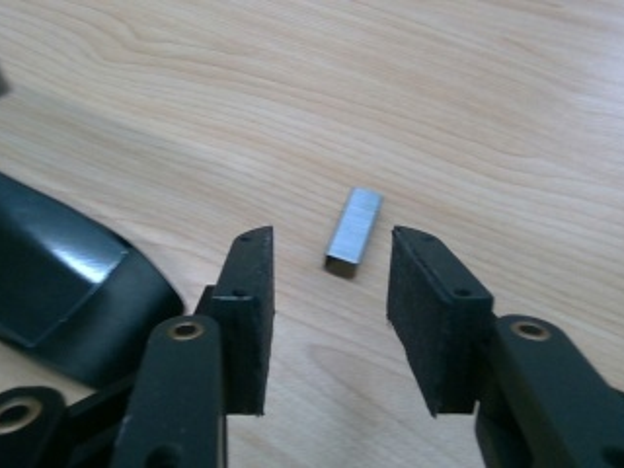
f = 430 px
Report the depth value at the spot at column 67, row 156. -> 18.8 cm
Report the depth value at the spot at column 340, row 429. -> 12.9 cm
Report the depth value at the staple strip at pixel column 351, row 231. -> 16.0 cm
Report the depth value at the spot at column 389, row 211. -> 17.7 cm
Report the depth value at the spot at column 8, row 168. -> 18.3 cm
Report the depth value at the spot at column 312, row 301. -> 15.3 cm
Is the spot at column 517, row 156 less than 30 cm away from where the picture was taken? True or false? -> true
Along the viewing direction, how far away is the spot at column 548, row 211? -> 18.1 cm
